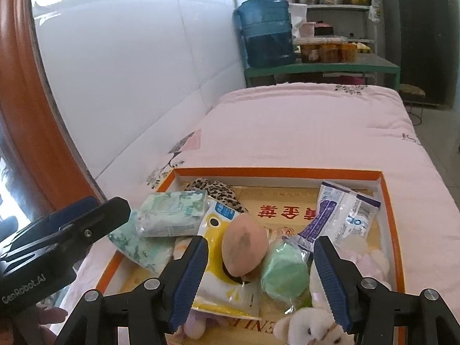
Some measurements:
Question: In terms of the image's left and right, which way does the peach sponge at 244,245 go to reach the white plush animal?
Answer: right

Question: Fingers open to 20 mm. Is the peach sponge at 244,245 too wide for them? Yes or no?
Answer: Yes.

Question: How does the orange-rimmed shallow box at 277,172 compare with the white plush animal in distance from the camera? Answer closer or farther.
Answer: farther

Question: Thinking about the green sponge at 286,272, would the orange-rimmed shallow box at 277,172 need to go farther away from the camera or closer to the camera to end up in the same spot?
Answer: closer

